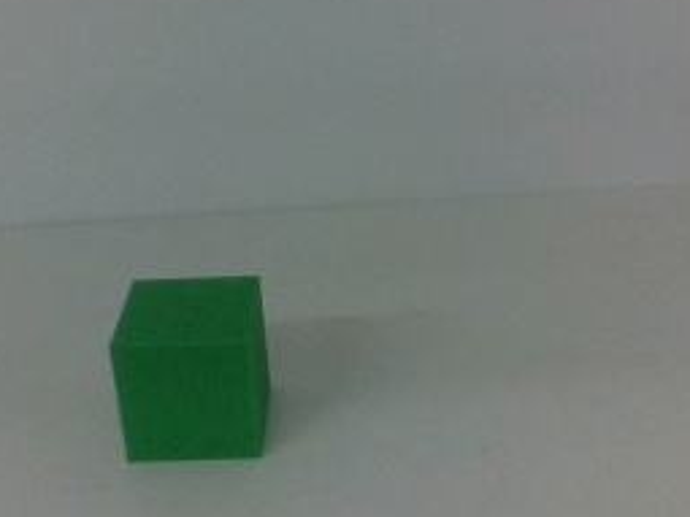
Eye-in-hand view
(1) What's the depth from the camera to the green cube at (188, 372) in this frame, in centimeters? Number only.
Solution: 43.3
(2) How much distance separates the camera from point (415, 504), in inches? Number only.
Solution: 16.7
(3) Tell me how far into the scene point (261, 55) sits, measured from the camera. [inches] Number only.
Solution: 24.2
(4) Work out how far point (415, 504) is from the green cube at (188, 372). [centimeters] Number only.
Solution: 9.2
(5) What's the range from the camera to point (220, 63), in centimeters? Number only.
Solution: 61.5
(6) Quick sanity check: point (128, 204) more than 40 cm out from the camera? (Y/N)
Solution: Y.
